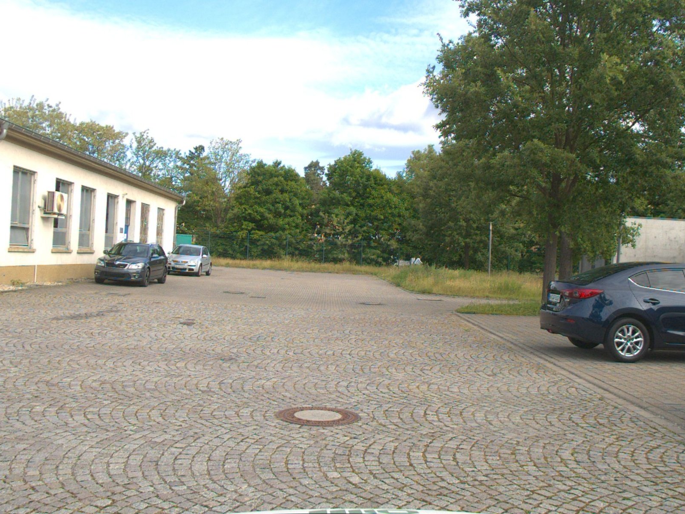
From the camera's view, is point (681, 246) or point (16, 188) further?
point (681, 246)

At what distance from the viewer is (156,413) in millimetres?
6158

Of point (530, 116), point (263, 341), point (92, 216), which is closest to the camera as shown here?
point (263, 341)

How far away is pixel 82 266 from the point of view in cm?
2532

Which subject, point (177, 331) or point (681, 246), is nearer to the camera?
point (177, 331)

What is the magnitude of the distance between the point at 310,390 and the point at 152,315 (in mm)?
7724

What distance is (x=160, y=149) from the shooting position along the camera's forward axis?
70642 mm

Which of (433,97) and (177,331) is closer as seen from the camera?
(177,331)

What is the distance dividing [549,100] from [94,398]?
14497mm

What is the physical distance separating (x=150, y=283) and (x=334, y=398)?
19899mm

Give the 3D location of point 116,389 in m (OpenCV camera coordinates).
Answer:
(-2.34, 1.30, 7.11)

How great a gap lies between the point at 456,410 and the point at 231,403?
220 centimetres

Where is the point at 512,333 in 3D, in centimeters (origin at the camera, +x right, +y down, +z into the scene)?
(332, 142, 1357)

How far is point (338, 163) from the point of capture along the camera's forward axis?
6865 cm

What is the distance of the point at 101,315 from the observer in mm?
13729

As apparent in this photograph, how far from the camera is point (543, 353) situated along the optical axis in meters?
10.9

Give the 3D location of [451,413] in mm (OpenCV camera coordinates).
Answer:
(1044, 1428, 6669)

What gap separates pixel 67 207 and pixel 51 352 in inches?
554

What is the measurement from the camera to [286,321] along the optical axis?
559 inches

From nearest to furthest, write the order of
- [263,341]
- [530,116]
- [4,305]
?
[263,341]
[4,305]
[530,116]

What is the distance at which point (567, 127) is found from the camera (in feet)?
53.8

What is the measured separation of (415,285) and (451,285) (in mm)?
1963

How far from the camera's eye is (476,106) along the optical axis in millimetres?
17014
